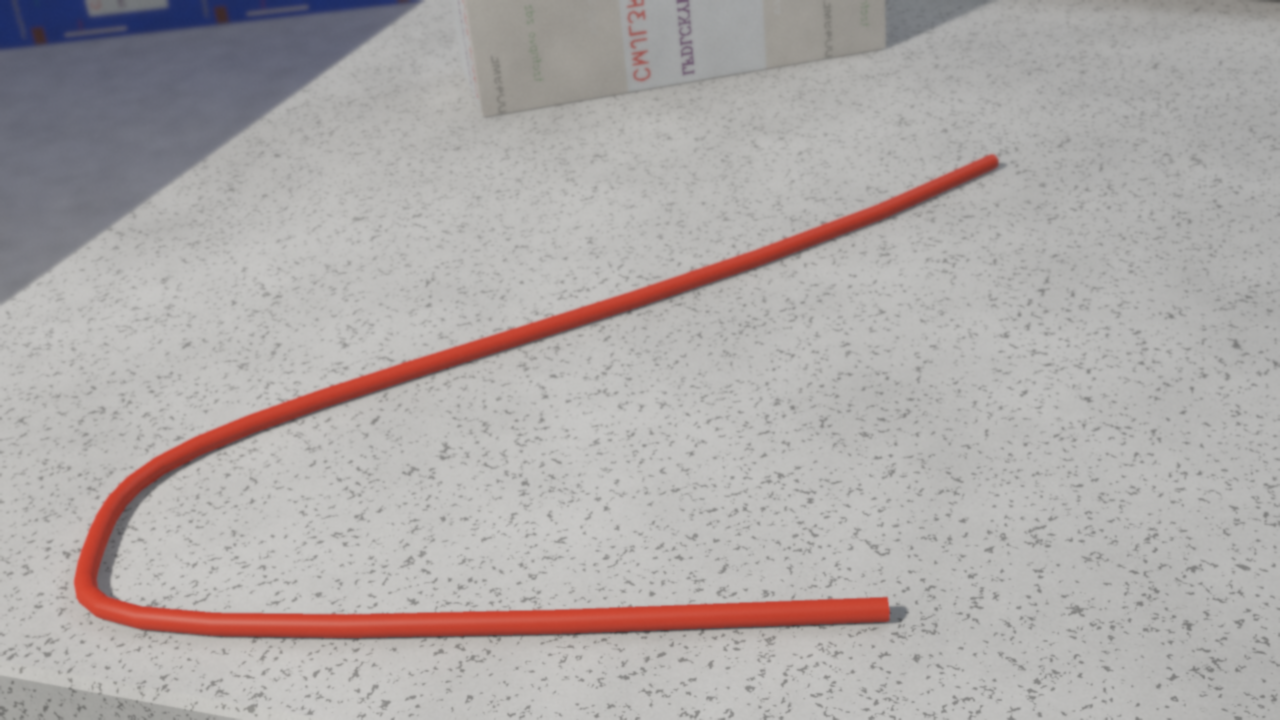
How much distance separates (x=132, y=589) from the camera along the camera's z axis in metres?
0.35

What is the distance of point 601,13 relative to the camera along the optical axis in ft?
1.89

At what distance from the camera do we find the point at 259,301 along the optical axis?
0.47 m

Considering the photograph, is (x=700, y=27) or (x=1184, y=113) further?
(x=700, y=27)

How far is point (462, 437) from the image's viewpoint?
39.3 centimetres

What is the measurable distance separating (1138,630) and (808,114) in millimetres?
288

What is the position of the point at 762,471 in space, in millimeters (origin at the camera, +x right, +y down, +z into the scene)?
(28, 26, 368)

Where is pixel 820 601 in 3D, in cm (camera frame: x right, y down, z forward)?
(3.6, 4.8, 31.7)

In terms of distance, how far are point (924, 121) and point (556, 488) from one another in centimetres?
23.7

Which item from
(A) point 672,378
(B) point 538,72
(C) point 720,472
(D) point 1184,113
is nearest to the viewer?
(C) point 720,472

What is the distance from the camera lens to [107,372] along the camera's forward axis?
440 mm

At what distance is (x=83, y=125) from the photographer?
2694mm

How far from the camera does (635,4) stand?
57.7cm

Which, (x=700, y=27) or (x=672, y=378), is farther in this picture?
(x=700, y=27)

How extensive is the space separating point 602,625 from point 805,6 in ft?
1.11

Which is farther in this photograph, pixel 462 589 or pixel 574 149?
pixel 574 149

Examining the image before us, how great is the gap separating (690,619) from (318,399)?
0.14 m

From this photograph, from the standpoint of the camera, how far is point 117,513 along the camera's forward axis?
0.37 meters

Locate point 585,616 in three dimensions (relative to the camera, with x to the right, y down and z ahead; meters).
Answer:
(-0.011, 0.052, 0.320)

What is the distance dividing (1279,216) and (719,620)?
9.30 inches

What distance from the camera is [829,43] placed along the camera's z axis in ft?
1.98

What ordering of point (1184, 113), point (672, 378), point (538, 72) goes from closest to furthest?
point (672, 378)
point (1184, 113)
point (538, 72)

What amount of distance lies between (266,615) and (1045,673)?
0.16m
